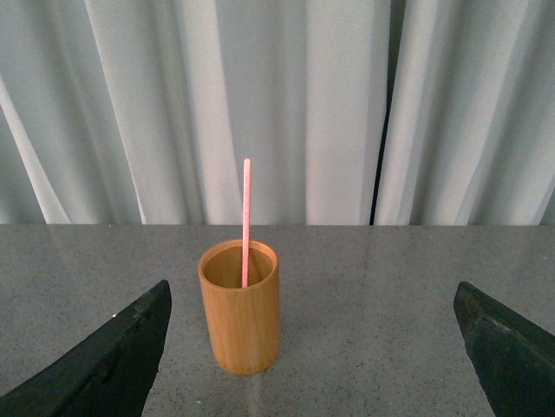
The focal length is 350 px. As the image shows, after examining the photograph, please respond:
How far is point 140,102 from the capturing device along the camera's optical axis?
537 mm

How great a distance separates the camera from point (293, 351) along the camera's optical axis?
40.8 centimetres

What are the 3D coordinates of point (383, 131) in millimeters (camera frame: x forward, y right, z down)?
(595, 182, -140)

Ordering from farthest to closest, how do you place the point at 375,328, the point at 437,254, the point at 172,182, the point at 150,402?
the point at 172,182 → the point at 437,254 → the point at 375,328 → the point at 150,402

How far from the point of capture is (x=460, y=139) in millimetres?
567

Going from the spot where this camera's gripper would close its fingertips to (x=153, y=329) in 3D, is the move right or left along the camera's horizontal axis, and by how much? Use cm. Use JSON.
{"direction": "left", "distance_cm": 4.0}

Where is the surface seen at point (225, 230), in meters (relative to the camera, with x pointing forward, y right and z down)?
(0.639, -0.098, 0.033)

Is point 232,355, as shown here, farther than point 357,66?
No

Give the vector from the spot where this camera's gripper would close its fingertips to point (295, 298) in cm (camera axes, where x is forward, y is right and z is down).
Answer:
(38.5, 1.6, 9.8)

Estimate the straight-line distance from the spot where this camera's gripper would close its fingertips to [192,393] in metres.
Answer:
0.327

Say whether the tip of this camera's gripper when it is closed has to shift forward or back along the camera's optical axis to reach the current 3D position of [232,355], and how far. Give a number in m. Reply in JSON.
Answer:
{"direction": "forward", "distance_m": 0.263}

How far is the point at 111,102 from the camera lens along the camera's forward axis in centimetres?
53.8

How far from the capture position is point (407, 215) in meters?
0.650

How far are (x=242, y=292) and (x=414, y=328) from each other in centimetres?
24.9

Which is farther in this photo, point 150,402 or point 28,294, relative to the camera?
point 28,294

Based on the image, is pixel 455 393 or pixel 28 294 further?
pixel 28 294

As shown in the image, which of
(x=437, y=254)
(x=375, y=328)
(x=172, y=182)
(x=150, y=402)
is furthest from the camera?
(x=172, y=182)

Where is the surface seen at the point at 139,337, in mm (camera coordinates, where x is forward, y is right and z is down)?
(80, -33, 29)

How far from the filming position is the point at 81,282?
52.0 cm

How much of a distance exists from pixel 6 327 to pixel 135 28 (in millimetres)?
441

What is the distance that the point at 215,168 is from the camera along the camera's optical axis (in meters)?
0.603

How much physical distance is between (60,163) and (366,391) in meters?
0.597

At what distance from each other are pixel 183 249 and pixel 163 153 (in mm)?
170

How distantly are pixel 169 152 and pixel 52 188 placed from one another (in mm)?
229

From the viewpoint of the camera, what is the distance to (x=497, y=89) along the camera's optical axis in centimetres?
50.3

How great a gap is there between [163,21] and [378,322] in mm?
529

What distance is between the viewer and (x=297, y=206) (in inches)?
26.59
